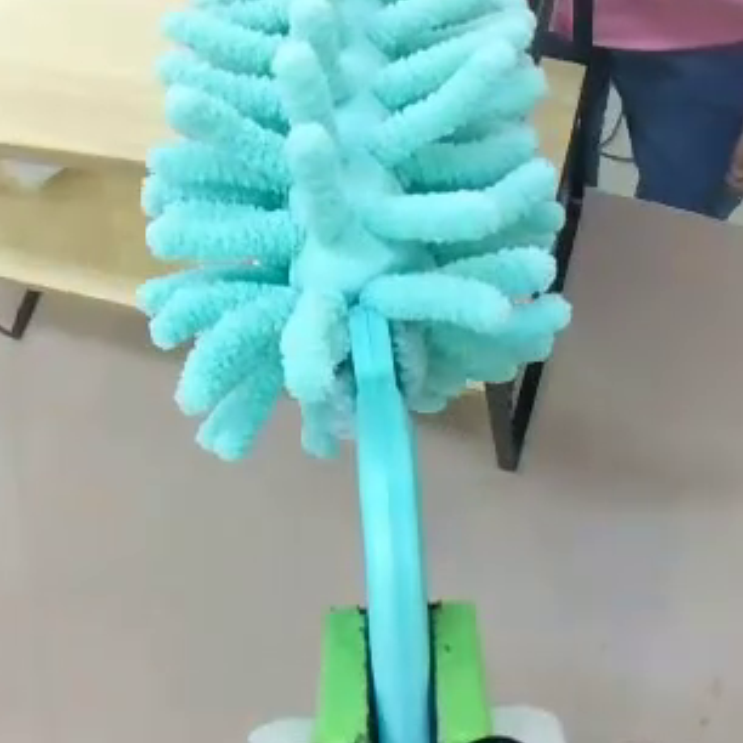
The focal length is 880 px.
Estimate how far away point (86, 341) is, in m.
0.644
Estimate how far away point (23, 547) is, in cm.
62.0
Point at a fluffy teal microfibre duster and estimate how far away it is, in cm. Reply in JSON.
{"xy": [353, 78], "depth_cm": 14.7}
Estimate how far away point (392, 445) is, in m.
0.140
